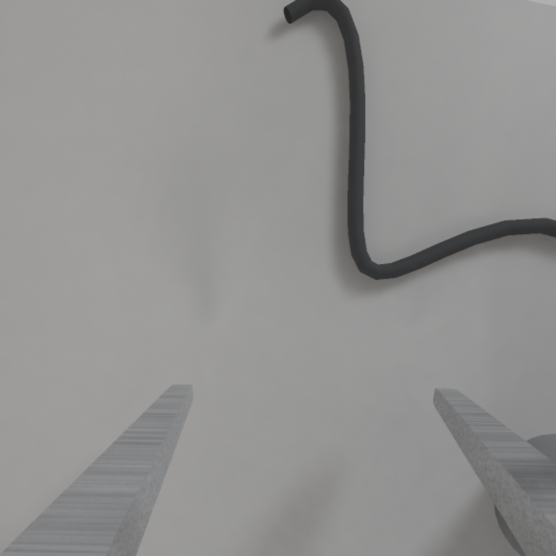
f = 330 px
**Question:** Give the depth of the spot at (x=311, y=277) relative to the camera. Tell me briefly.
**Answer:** 12.2 cm, roughly.

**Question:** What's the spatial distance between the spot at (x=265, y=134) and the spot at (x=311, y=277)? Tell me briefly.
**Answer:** Looks like 5.9 cm.

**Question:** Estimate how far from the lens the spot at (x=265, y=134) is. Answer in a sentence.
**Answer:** That's 12.8 cm.

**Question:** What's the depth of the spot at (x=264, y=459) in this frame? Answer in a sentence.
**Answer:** It's roughly 11.7 cm from the lens.

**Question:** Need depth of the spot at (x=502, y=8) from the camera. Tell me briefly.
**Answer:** Roughly 13.2 cm.

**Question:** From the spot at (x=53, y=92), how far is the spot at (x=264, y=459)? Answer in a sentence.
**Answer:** My estimate is 16.2 cm.

